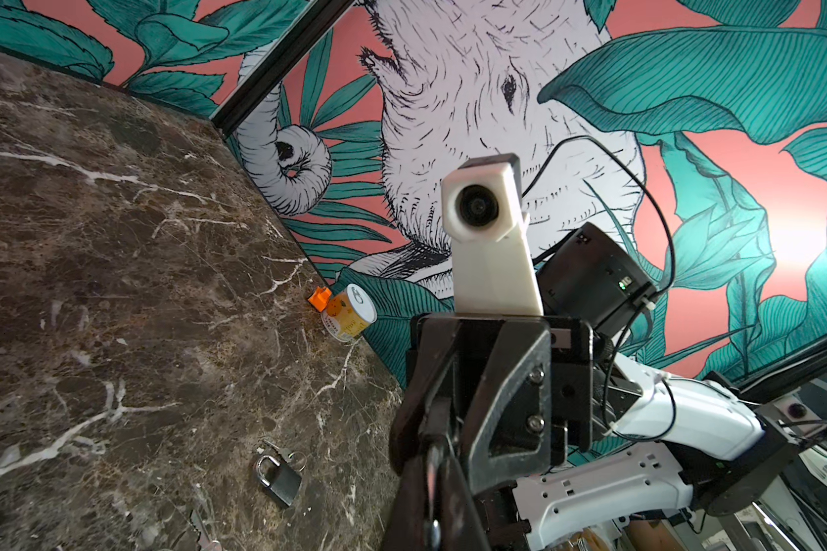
Which of the thin metal key at pixel x=432, y=534 or the dark padlock at pixel x=278, y=477 could a straight wire from the camera reach using the shorter length? the thin metal key
Would a gripper entering from the left border of the photo reach the dark padlock at pixel x=278, y=477 sooner than one entering from the right border? yes
Does the thin metal key at pixel x=432, y=534 fail to be nearer the camera than the dark padlock at pixel x=278, y=477? no
